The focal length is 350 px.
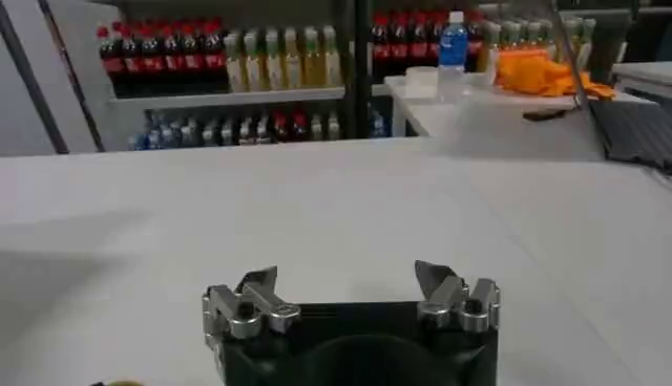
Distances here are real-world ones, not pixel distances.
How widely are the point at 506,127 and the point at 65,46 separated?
135.4 centimetres

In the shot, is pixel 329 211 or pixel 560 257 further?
pixel 329 211

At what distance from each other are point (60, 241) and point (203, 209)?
6.49 inches

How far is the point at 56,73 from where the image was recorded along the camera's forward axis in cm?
177.9

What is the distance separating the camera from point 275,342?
0.125 m

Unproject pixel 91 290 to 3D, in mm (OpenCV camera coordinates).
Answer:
(-244, 89, 338)

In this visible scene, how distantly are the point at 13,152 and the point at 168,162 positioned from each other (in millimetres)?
2063

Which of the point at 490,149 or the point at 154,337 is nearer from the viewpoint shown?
the point at 154,337

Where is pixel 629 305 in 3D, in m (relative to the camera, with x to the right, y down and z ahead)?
(0.253, 0.093, 0.300)

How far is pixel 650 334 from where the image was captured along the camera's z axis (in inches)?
10.83

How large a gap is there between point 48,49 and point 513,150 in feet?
7.191

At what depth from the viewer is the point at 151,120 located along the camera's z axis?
1.565 meters

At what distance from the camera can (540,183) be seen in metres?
0.499

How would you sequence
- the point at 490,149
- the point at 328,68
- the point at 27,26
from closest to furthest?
the point at 490,149, the point at 328,68, the point at 27,26

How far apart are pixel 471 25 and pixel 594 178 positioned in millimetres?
1014

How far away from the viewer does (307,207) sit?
1.510 ft

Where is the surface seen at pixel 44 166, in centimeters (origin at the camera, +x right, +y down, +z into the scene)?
(-52.3, -5.9, 60.9)

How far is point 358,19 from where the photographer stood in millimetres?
1124

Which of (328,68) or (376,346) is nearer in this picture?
(376,346)

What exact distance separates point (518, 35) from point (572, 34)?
0.215 metres

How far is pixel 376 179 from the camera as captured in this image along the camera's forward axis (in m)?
0.524

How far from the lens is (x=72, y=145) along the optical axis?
1.962 m

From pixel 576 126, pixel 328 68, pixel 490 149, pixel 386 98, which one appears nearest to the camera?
pixel 490 149
